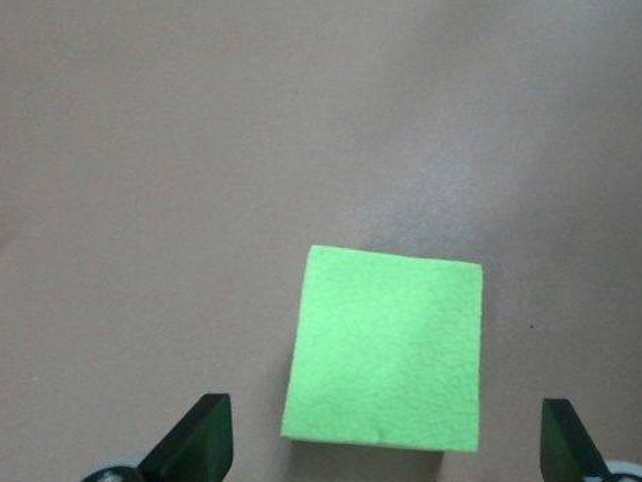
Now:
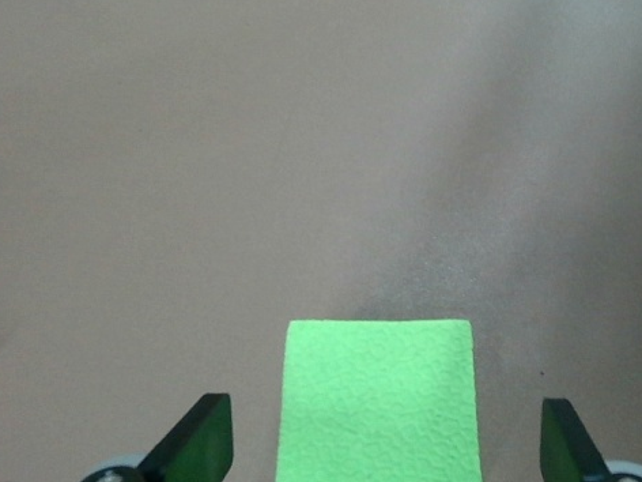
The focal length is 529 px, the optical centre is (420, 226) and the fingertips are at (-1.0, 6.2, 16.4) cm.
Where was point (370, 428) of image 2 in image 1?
[380, 352]
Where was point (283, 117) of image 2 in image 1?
[306, 49]
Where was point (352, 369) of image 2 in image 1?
[368, 296]
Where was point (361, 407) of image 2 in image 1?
[373, 332]
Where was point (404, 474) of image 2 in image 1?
[408, 396]
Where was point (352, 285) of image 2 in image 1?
[361, 223]
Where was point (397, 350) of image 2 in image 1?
[411, 284]
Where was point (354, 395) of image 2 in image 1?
[368, 320]
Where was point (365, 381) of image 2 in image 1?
[379, 309]
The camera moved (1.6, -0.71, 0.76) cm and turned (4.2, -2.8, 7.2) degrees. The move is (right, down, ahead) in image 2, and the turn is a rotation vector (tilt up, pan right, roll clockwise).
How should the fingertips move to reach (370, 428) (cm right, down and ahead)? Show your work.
Same point in image 1: (380, 352)
Lens distortion: small
Corrected for the turn = (380, 352) rotated by (-4.2, 2.8, -7.2) degrees = (424, 396)
Disparity in x = 424 - 370 = 54 px
Pixels from centre = 424 - 420 = 4 px
Depth = (focal length · move right - pixels from centre · move ahead) / disparity = (529 · 1.6 - 4 · 0.76) / 54 = (846.4 - 3.04) / 54 = 843.36 / 54 = 15.6 cm
Right of the camera = (x - centre x) · depth / focal length = (370 - 420) · 15.6 / 529 = -1.5 cm
Down from the camera = (y - centre y) · depth / focal length = (428 - 226) · 15.6 / 529 = 6.0 cm
Offset = (right, down, depth) - fingertips = (-1.5, 6.0, 15.6) - (-1.0, 6.2, 16.4) = (-0.5, -0.2, -0.8) cm
Would closing now pinch that exact spot? yes
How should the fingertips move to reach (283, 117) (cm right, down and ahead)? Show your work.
Same point in image 1: (306, 49)
Lens distortion: small
Corrected for the turn = (306, 49) rotated by (-4.2, 2.8, -7.2) degrees = (317, 106)
Disparity in x = 317 - 283 = 34 px
Pixels from centre = 317 - 420 = -103 px
Depth = (focal length · move right - pixels from centre · move ahead) / disparity = (529 · 1.6 - (-103) · 0.76) / 34 = (846.4 - (-78.28)) / 34 = 924.68 / 34 = 27.2 cm
Right of the camera = (x - centre x) · depth / focal length = (283 - 420) · 27.2 / 529 = -7.0 cm
Down from the camera = (y - centre y) · depth / focal length = (117 - 226) · 27.2 / 529 = -5.6 cm
Offset = (right, down, depth) - fingertips = (-7.0, -5.6, 27.2) - (-1.0, 6.2, 16.4) = (-6.0, -11.8, 10.8) cm
Would closing now pinch that exact spot? no
